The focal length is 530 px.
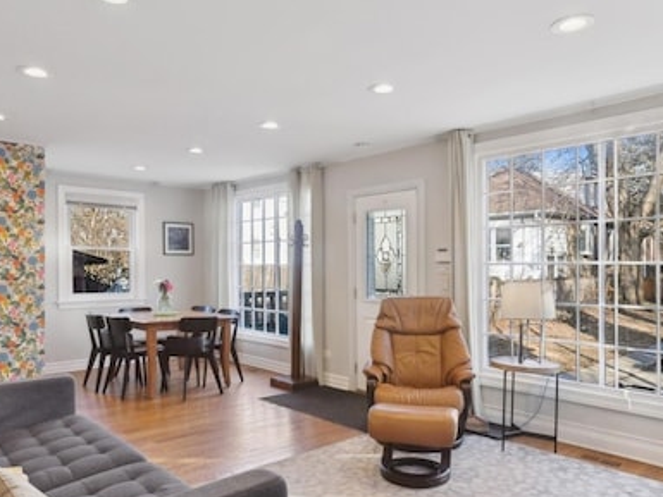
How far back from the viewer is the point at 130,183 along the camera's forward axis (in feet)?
23.5

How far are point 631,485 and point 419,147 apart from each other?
322cm

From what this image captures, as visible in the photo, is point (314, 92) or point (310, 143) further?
point (310, 143)

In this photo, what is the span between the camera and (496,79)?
338 centimetres

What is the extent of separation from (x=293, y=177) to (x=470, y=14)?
3.94 m

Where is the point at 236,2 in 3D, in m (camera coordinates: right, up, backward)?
(-0.42, 1.07, -2.41)

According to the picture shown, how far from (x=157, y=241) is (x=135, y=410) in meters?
3.14

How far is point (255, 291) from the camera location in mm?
7217

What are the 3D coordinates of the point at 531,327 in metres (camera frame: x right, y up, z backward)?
(1.64, -0.66, -4.35)

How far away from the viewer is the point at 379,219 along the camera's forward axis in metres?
5.43

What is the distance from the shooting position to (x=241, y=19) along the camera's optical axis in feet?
8.46

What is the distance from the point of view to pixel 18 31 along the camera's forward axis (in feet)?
8.84

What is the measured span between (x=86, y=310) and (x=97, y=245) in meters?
0.85

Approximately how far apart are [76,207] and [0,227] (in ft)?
6.38

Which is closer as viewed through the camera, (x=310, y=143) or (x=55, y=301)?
(x=310, y=143)

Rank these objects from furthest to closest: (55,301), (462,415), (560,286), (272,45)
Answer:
(55,301) → (560,286) → (462,415) → (272,45)

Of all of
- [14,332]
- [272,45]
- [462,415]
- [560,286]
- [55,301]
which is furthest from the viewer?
[55,301]

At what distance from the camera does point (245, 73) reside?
327 centimetres

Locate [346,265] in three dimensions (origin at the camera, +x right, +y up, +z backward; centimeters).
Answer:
(16, -19, -571)

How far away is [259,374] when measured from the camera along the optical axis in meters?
6.55

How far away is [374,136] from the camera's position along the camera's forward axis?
4821 mm

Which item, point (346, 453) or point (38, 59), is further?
point (346, 453)

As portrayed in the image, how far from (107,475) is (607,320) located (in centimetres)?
344
